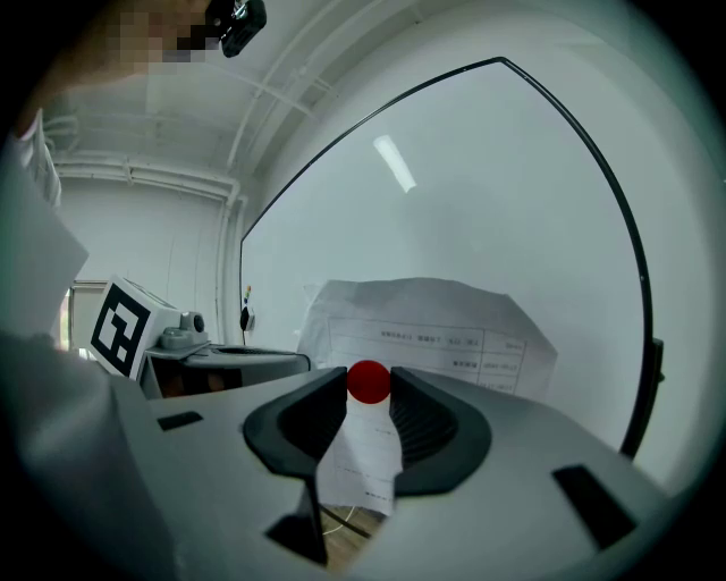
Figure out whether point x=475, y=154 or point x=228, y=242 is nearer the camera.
point x=475, y=154
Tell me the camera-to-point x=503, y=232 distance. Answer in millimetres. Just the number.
174
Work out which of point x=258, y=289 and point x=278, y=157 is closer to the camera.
point x=258, y=289
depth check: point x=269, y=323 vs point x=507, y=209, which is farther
point x=269, y=323
